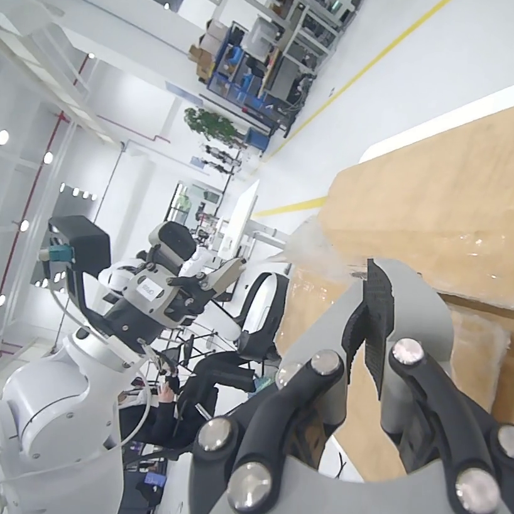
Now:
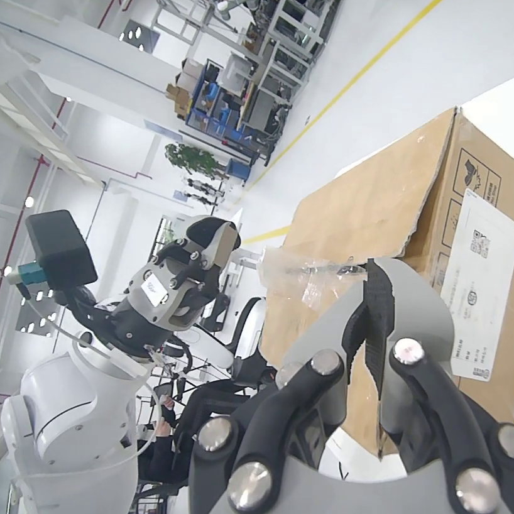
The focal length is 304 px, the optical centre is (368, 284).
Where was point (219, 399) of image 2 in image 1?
[224, 371]
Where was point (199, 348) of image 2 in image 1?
[206, 318]
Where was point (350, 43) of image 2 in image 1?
[383, 12]
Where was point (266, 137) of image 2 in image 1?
[288, 107]
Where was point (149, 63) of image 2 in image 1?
[174, 22]
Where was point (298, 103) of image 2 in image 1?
[323, 74]
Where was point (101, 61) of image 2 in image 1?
[125, 17]
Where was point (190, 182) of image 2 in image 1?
[207, 149]
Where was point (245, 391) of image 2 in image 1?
[250, 364]
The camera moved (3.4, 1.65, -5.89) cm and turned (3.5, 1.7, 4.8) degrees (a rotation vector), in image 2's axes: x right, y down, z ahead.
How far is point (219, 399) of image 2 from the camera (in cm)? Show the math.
Same point in image 1: (224, 371)
Lens distortion: small
With the camera's turn undone = (224, 371) rotated by (-3.5, -1.7, -4.8) degrees = (219, 406)
Shift in y = 406 - 399 = 7 px, too small to triangulate
Depth ≈ 212.9 cm
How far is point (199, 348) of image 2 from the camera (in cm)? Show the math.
Same point in image 1: (206, 318)
Lens distortion: small
With the camera's turn undone = (206, 318) rotated by (-3.5, -1.7, -4.8) degrees = (197, 352)
Shift in y = 352 - 348 = 4 px, too small to triangulate
Depth ≈ 221.0 cm
